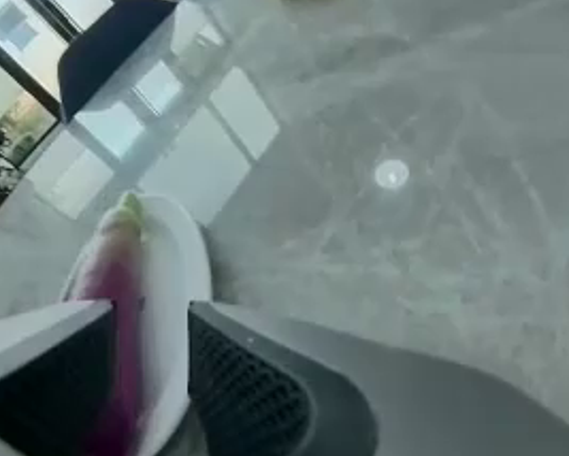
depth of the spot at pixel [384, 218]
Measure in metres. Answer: 0.169 m
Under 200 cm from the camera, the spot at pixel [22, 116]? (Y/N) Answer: N
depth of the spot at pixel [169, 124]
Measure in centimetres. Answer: 31.1 cm
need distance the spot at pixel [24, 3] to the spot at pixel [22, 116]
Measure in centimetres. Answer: 136.0 cm
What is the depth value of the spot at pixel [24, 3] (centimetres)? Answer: 214.9 cm
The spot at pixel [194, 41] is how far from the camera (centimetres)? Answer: 40.8 cm
